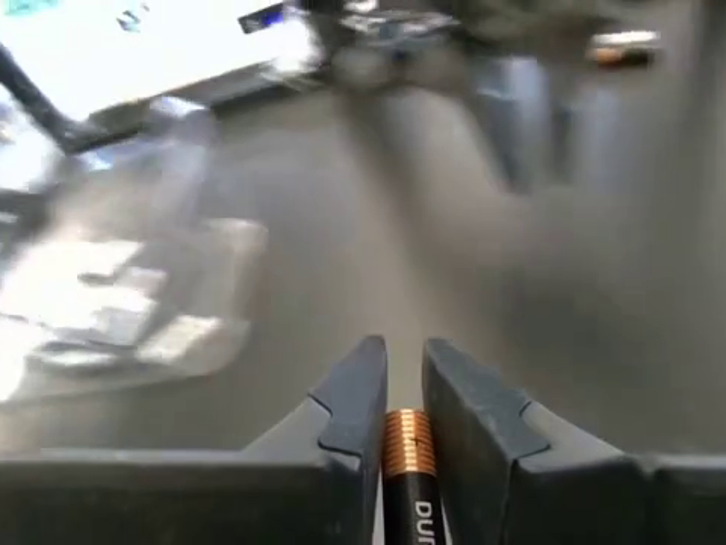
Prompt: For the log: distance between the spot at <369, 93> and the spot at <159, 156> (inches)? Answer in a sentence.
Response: A string stretched from the spot at <369, 93> to the spot at <159, 156> would measure 9.5 inches.

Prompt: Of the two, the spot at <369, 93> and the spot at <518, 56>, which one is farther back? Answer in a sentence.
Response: When the spot at <369, 93> and the spot at <518, 56> are compared by camera distance, the farther is the spot at <369, 93>.

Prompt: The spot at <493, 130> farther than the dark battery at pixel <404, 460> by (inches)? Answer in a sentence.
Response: From the viewpoint, the spot at <493, 130> is farther than the dark battery at pixel <404, 460> by approximately 6.3 inches.

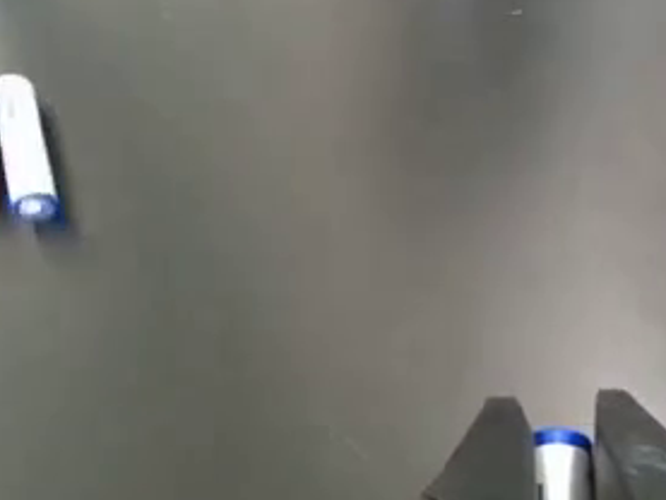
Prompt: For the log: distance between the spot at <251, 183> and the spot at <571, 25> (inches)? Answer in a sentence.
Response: A string stretched from the spot at <251, 183> to the spot at <571, 25> would measure 4.2 inches.

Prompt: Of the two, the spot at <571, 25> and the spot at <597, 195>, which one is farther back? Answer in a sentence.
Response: When the spot at <571, 25> and the spot at <597, 195> are compared by camera distance, the farther is the spot at <571, 25>.

